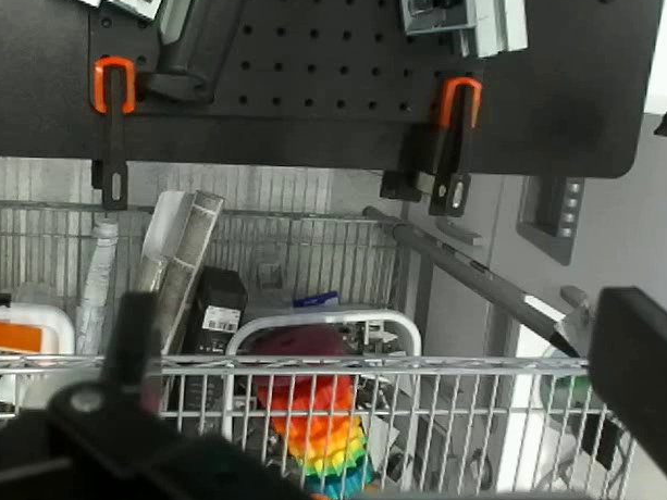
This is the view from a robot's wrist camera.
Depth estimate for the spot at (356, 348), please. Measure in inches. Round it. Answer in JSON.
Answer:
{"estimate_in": 51}
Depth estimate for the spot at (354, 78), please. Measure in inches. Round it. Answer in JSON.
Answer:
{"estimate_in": 25}
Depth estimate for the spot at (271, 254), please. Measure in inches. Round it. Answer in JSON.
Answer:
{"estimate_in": 55}
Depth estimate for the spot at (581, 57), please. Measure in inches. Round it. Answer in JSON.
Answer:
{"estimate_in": 28}
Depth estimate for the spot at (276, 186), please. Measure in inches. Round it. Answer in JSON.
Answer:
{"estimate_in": 55}
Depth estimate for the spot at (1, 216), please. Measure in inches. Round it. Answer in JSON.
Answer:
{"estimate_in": 48}
